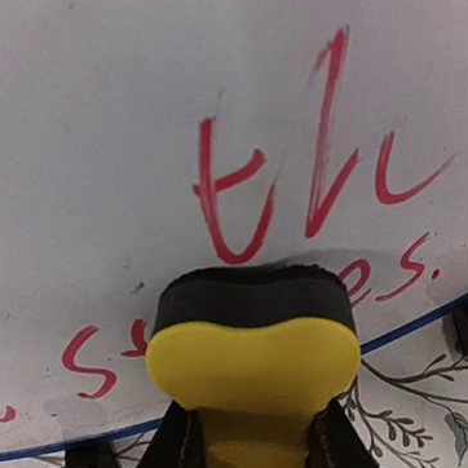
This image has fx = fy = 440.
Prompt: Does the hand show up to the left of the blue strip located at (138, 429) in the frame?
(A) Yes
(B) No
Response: B

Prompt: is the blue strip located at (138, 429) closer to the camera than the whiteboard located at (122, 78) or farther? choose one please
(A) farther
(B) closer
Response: A

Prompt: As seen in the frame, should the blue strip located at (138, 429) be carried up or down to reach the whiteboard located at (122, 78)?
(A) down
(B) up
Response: B

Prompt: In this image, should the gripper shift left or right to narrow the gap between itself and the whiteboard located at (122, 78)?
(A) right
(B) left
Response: B

